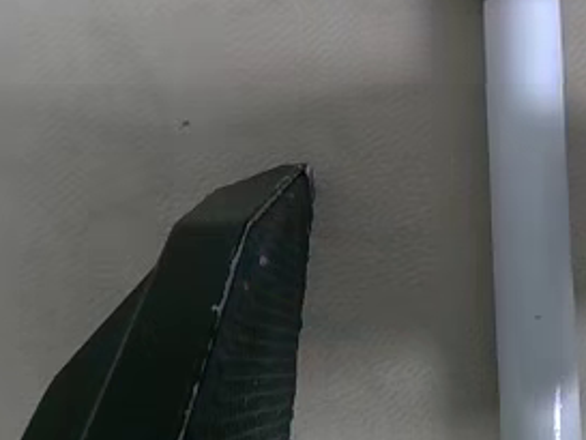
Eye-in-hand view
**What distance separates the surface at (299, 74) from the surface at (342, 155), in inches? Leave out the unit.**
0.4

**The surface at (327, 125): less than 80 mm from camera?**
No.

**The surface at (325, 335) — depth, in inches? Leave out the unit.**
4.2

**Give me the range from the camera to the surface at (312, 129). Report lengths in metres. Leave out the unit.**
0.104

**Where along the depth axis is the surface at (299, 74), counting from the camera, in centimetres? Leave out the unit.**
10.3

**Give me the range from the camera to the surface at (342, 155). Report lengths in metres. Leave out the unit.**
0.103

